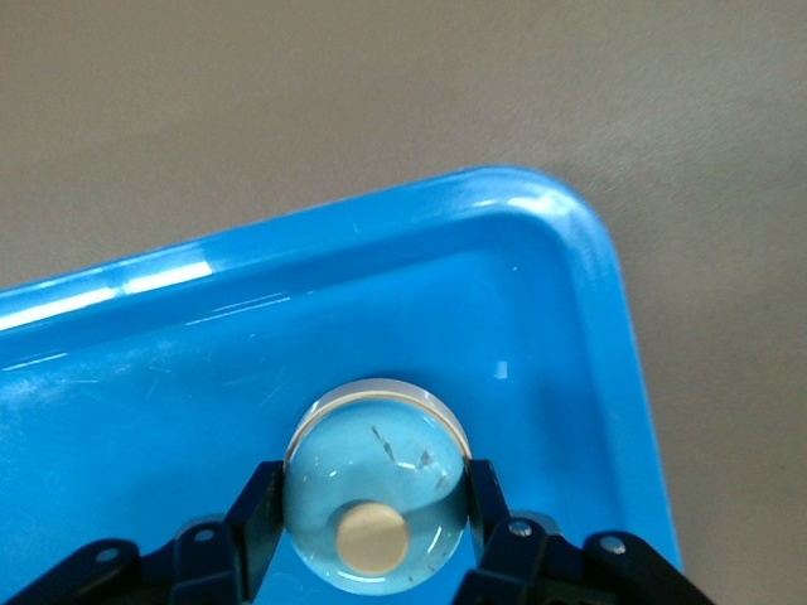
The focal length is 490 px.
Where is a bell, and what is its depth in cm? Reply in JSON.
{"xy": [376, 485], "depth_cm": 13.4}
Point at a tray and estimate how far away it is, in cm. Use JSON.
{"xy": [555, 291], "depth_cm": 15.6}
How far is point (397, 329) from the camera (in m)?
0.18
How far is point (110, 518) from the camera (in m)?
0.19
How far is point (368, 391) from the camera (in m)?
0.15
